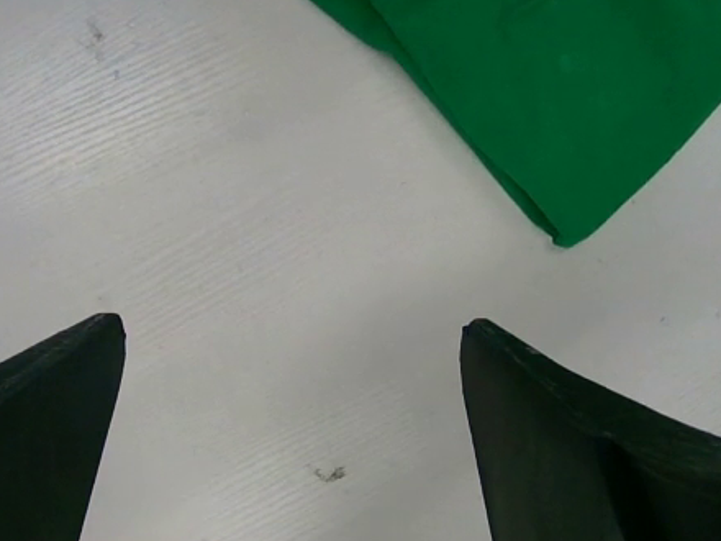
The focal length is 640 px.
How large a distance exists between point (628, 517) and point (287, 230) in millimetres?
291

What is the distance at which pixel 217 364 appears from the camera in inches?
13.82

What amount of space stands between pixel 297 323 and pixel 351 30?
0.534ft

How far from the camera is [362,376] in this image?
0.366m

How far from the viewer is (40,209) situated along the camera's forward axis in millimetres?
326

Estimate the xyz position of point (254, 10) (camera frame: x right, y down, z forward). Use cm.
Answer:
(-5.7, -13.9, 33.6)

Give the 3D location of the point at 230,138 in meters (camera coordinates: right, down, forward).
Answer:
(-0.070, -0.071, 0.340)

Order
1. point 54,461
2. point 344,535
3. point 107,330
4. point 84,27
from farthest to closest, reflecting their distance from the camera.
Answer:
point 344,535, point 84,27, point 107,330, point 54,461

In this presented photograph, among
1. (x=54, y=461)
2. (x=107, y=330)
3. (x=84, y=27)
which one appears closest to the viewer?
(x=54, y=461)

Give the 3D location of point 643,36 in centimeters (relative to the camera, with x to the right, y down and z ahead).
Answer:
(15.4, -12.8, 35.8)

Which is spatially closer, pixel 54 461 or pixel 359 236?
pixel 54 461

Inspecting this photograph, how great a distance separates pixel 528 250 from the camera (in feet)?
1.233

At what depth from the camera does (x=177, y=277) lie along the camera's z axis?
0.343m

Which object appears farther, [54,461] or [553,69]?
[553,69]

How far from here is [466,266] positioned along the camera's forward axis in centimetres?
37.0

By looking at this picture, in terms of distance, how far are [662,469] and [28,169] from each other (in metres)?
0.337

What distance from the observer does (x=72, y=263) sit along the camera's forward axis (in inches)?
13.07

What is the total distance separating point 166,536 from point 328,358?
5.37 inches

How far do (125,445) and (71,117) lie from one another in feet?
0.592

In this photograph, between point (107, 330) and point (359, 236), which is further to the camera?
point (359, 236)

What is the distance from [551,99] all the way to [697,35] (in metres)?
0.093

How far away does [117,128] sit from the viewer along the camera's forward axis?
0.329m

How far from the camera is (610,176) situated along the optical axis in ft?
1.191
